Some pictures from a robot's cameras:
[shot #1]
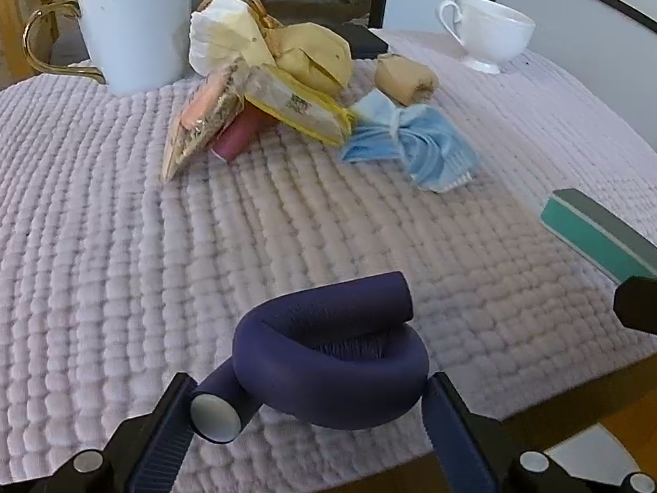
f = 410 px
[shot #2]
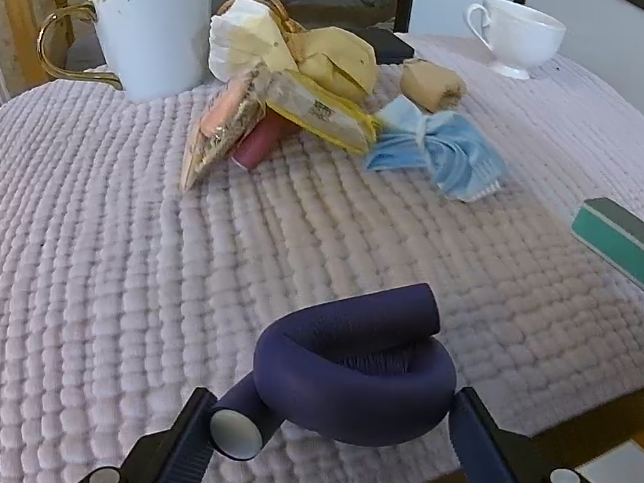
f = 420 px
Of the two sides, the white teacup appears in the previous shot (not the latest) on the right.
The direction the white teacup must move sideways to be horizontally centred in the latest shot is left.
